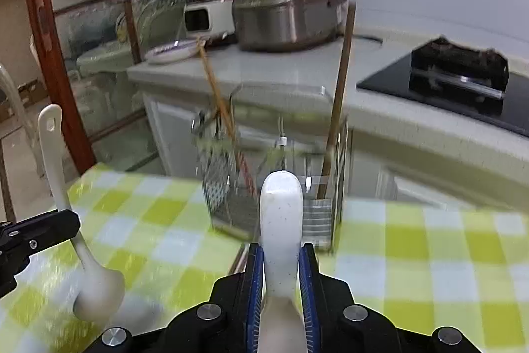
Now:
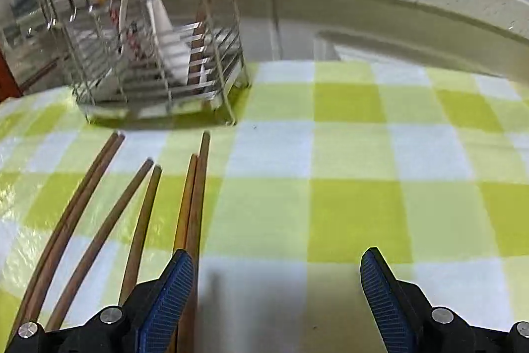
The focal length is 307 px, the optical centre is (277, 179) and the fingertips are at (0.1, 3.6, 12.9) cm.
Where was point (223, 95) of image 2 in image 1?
[331, 239]
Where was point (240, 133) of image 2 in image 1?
[338, 263]
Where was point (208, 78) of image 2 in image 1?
[324, 226]
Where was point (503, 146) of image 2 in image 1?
[503, 275]
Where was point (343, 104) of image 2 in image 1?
[403, 243]
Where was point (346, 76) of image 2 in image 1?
[406, 219]
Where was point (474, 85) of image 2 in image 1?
[493, 225]
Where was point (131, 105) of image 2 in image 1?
[251, 227]
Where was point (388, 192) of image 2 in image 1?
[427, 309]
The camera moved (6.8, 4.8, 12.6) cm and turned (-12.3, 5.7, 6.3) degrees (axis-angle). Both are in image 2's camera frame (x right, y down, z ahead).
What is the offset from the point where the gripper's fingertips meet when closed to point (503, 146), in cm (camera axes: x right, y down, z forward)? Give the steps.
Same point in image 1: (503, 275)
Lens distortion: too large to triangulate
Estimated depth: about 19.3 cm
Right of the camera: about 17.8 cm
Down from the camera: about -2.6 cm
Offset = (right, down, depth) - fingertips = (17.8, -2.6, 19.3) - (0.1, 3.6, 12.9) = (17.7, -6.2, 6.4) cm
Would closing now pinch that exact spot? no
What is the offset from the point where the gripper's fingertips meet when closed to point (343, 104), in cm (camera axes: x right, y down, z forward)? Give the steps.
Same point in image 1: (403, 243)
Lens distortion: too large to triangulate
Estimated depth: about 23.8 cm
Right of the camera: about 5.3 cm
Down from the camera: about -6.1 cm
Offset = (right, down, depth) - fingertips = (5.3, -6.1, 23.8) - (0.1, 3.6, 12.9) = (5.2, -9.7, 10.9) cm
Would closing now pinch that exact spot? no
